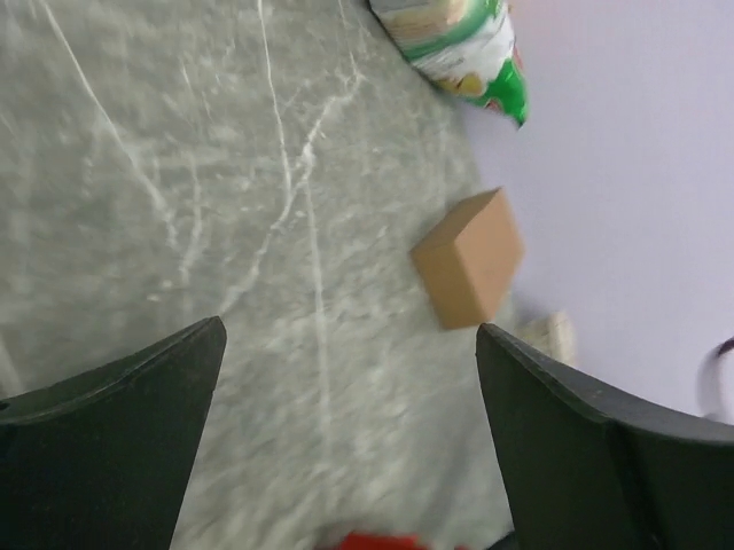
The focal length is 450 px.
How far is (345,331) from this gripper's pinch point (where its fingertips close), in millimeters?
200

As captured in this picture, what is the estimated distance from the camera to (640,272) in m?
0.61

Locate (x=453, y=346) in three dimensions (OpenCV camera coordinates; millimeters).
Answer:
(94, 74, 482)

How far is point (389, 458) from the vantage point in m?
0.36

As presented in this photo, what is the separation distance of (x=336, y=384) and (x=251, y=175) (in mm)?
159

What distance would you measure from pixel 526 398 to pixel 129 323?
194 millimetres

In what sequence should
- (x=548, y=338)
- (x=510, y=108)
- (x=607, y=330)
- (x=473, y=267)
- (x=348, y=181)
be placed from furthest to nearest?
(x=607, y=330), (x=548, y=338), (x=510, y=108), (x=473, y=267), (x=348, y=181)

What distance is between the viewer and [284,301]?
0.998ft

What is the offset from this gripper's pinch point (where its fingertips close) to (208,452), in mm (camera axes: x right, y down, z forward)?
(-78, 76, 90)

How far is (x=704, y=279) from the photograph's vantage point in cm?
57.6

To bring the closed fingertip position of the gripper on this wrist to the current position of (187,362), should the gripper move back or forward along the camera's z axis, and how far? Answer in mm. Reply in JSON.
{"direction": "back", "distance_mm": 29}

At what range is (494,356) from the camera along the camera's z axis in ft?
0.41

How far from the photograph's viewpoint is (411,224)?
1.520ft

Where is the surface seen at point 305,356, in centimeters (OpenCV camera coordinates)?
(-4.1, 5.4, 30.9)

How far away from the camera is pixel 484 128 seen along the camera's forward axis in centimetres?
67.7

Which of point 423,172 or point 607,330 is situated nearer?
point 423,172

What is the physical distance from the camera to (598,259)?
63.9 cm

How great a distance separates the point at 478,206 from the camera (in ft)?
1.66

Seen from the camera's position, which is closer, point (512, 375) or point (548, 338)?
point (512, 375)

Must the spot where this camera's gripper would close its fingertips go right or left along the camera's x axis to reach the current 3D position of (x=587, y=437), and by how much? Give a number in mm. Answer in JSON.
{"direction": "right", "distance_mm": 43}

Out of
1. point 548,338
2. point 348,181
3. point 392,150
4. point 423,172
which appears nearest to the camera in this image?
point 348,181

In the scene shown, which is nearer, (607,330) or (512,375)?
(512,375)

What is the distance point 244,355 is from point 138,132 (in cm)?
14.0

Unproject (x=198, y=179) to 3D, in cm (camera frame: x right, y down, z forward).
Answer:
(-10.0, -6.0, 27.0)

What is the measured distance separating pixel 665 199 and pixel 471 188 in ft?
0.81

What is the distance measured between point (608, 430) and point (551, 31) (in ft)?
2.21

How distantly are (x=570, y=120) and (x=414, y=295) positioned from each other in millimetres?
373
